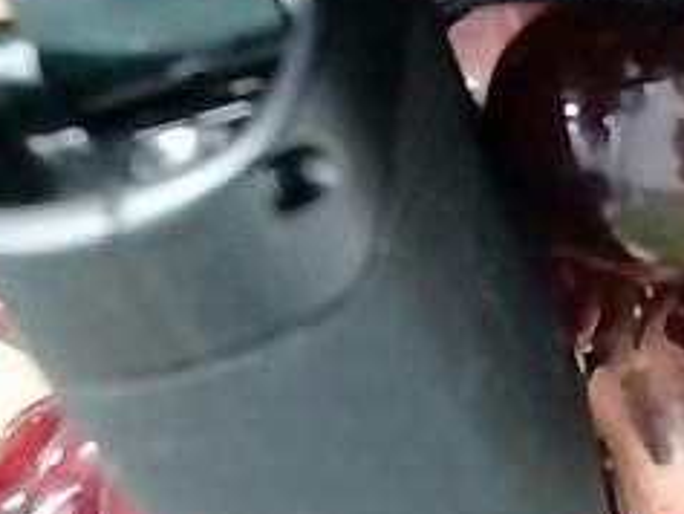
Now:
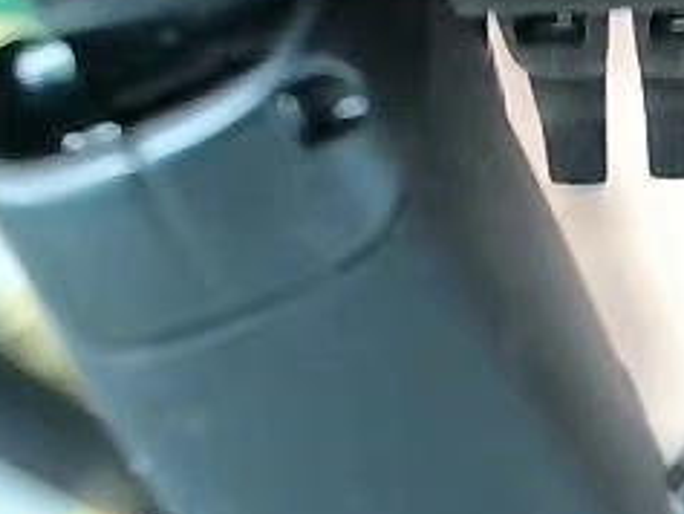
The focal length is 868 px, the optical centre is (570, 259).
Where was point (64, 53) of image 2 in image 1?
on the gripper
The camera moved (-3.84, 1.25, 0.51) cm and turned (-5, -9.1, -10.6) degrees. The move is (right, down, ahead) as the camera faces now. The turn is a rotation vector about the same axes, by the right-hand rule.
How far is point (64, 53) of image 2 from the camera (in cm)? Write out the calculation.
In image 1: it moves with the camera, so can't triangulate
Depth by eye: about 5.3 cm
